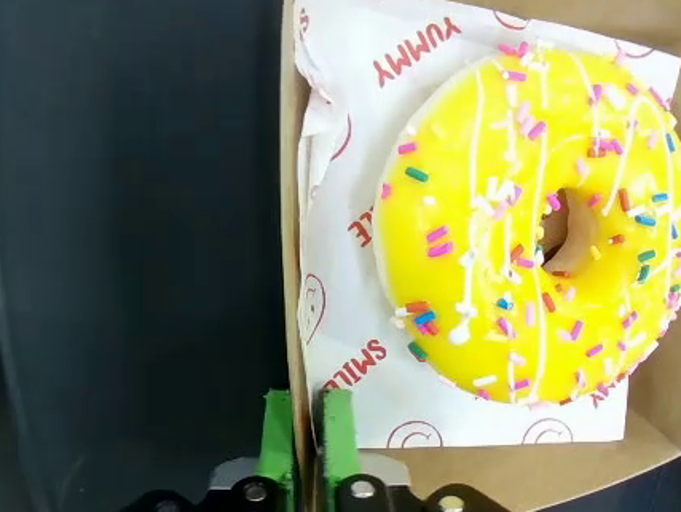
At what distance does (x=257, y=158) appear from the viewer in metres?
0.146

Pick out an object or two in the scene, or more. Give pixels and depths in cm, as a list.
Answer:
- black tray (94, 204): 13.9 cm
- yellow donut (538, 230): 12.6 cm

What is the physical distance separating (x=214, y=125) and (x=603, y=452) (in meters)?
0.153

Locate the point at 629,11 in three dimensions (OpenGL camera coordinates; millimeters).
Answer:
(73, 62, -125)

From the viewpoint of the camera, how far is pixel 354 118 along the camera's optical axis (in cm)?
13.3

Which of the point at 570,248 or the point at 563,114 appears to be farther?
the point at 570,248

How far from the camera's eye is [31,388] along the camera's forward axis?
0.478 ft

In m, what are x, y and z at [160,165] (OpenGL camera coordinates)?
(-0.046, 0.023, -0.141)

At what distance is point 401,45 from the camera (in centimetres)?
12.7

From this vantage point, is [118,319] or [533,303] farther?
[118,319]

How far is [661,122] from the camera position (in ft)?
0.415

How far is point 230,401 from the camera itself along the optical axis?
0.160 metres

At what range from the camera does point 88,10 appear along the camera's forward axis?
0.419 ft

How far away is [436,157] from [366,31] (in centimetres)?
3.4

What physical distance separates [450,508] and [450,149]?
0.072 meters

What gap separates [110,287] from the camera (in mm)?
145

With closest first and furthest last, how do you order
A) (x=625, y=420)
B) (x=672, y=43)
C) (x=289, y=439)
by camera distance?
(x=289, y=439) → (x=672, y=43) → (x=625, y=420)

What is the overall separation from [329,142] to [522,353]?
0.219 feet
